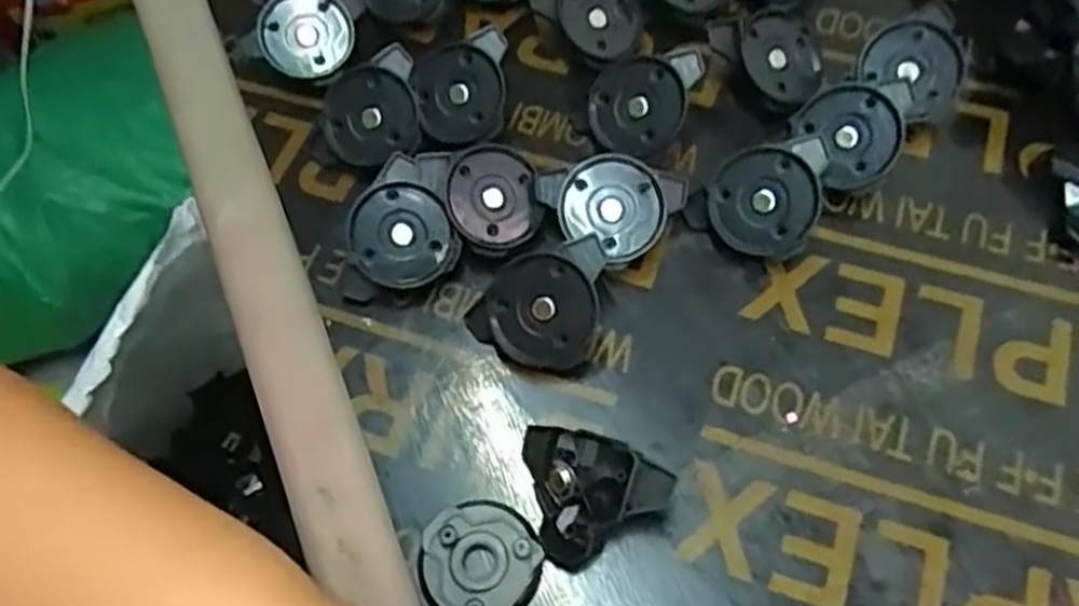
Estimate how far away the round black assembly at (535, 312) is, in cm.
31.2
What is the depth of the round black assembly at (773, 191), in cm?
32.9
